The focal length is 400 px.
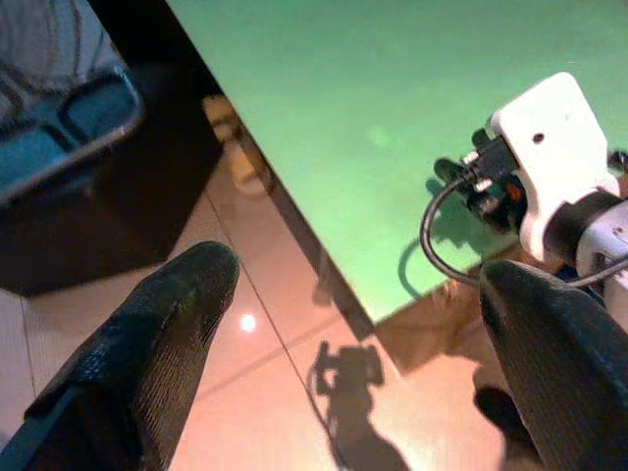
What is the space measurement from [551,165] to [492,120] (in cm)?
4.1

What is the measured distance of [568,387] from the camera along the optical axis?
2.59 inches

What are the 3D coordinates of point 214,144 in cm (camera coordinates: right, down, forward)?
(-27.4, -24.0, 105.1)

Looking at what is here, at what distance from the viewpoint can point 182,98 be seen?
0.89 metres

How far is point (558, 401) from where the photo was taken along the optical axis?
68 millimetres

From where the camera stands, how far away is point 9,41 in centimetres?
66.5

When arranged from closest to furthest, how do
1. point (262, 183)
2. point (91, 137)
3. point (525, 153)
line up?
point (525, 153)
point (91, 137)
point (262, 183)

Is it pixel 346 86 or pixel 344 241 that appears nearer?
pixel 344 241

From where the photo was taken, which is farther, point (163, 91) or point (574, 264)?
point (163, 91)

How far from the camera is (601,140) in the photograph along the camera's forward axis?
0.710 ft

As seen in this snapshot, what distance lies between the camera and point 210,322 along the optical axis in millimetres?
87

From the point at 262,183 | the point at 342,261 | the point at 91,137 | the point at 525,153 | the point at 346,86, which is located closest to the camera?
the point at 525,153

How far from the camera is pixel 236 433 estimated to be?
2.614 ft

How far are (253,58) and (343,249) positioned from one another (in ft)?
0.88

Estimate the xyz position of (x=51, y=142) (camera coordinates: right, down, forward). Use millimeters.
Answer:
(-525, -183, 779)

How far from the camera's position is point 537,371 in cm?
7.4

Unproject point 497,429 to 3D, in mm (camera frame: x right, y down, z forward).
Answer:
(342, 371, 759)

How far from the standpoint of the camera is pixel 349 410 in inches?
31.54

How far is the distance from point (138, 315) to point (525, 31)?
53.3cm

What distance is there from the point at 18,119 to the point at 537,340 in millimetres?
980

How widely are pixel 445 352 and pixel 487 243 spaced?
55.6 centimetres

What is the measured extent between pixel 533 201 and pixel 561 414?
0.18 m
